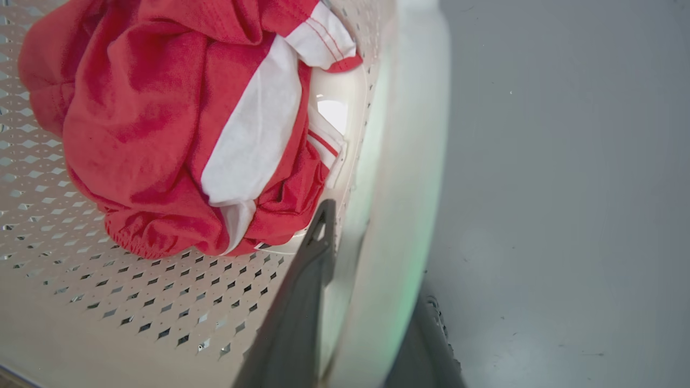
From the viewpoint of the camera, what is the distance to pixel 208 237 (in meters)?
0.178
